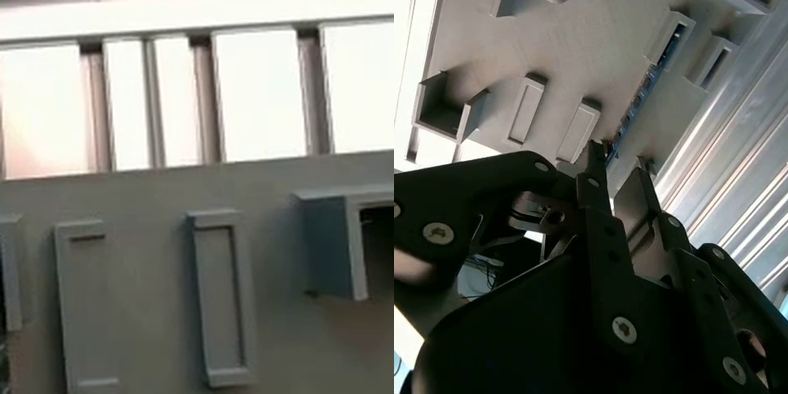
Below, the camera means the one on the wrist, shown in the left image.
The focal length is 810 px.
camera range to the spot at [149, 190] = 287 millimeters.
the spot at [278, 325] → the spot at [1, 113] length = 124 millimeters.
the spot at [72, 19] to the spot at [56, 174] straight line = 57 millimeters.
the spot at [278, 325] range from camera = 296 millimeters.
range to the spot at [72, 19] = 290 millimeters.
